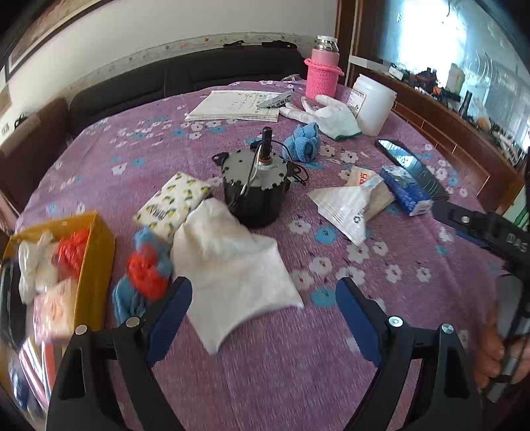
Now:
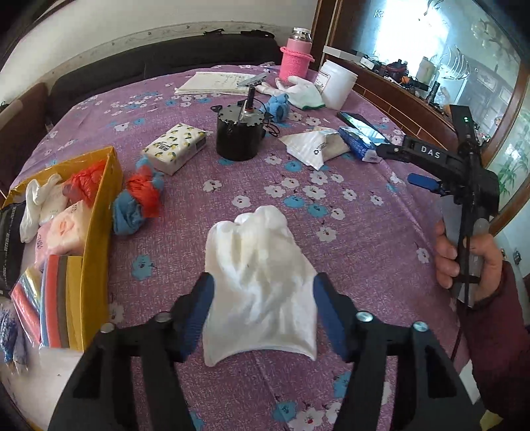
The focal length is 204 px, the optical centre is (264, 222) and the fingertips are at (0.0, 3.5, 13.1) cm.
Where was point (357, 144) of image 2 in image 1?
[405, 194]
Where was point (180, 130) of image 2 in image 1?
[178, 184]
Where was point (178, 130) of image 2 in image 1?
[176, 184]
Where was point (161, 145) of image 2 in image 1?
[156, 211]
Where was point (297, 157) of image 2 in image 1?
[331, 222]
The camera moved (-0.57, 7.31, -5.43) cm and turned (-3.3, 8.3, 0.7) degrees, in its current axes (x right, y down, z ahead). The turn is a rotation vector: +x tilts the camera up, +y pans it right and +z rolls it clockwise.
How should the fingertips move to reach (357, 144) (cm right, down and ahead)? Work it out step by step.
In image 1: (405, 194)
Lens distortion: too large to triangulate
Estimated depth: about 27.8 cm
Right of the camera: about 14.6 cm
Down from the camera: about -12.2 cm
Offset = (right, down, depth) - fingertips = (14.6, -12.2, 27.8) - (0.0, 3.5, 13.1) = (14.6, -15.7, 14.7) cm
Would closing now pinch that exact spot? no
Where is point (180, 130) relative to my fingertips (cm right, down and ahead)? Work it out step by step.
In image 1: (178, 184)
Lens distortion: too large to triangulate
Estimated depth: about 23.3 cm
Right of the camera: about -11.1 cm
Down from the camera: about -12.2 cm
Offset = (right, down, depth) - fingertips = (-11.1, -12.2, 23.3) - (0.0, 3.5, 13.1) = (-11.1, -15.7, 10.2) cm
Would closing now pinch that exact spot? no
